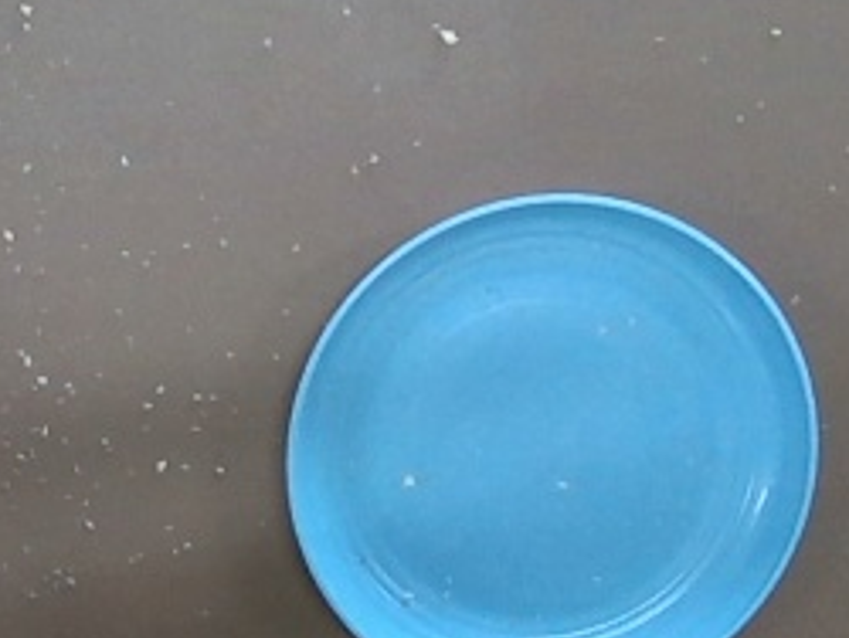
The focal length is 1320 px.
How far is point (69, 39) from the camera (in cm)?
48.2
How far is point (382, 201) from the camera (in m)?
0.495
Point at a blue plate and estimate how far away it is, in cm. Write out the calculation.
Location: (558, 415)
Endpoints: (290, 453), (816, 453)
Size in pixels = 816 - 290 = 526 px
Physical size ≈ 19.8 cm
Distance = focal length × physical size / size in pixels = 1320 × 19.8 / 526 = 49.7 cm
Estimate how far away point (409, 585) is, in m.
0.514
